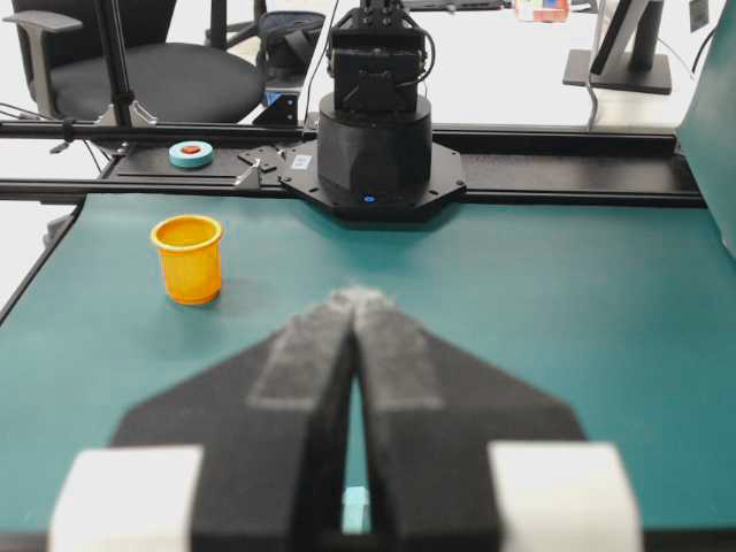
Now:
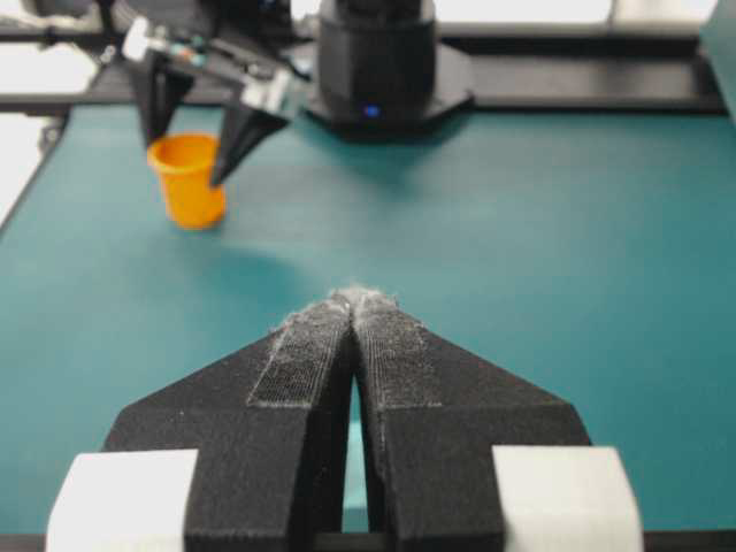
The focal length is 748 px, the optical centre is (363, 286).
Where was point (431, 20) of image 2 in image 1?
[427, 116]
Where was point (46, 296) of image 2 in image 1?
[51, 365]
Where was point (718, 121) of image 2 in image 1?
[697, 213]
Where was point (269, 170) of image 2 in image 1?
[270, 253]
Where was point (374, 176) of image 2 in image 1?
[370, 259]
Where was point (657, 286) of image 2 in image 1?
[643, 360]
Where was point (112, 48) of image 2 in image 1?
[126, 144]
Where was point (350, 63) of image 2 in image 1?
[348, 156]
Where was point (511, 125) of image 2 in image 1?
[500, 215]
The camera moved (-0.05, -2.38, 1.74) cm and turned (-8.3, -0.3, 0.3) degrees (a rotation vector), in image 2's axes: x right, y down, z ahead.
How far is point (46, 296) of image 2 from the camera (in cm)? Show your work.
Same point in image 1: (51, 365)
Lens distortion: small
With the camera's turn undone = (51, 365) rotated by (8.3, 0.3, -0.3) degrees = (57, 258)
Parallax in y = 258 - 296 = -38 px
Pixels from centre = 258 - 286 = -28 px
Depth = (focal length * move down - pixels from centre * move ahead) / parallax = (748 * (-2.38) - (-28) * 1.74) / (-38) = (-1780.24 - (-48.72)) / (-38) = -1731.52 / (-38) = 45.6 cm
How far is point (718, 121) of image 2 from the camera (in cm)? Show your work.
Same point in image 1: (697, 213)
Lens distortion: small
With the camera's turn undone = (697, 213) rotated by (8.3, 0.3, -0.3) degrees = (710, 99)
Parallax in y = 99 - 121 = -22 px
Pixels from centre = 99 - 286 = -187 px
Depth = (focal length * move down - pixels from centre * move ahead) / parallax = (748 * (-2.38) - (-187) * 1.74) / (-22) = (-1780.24 - (-325.38)) / (-22) = -1454.86 / (-22) = 66.1 cm
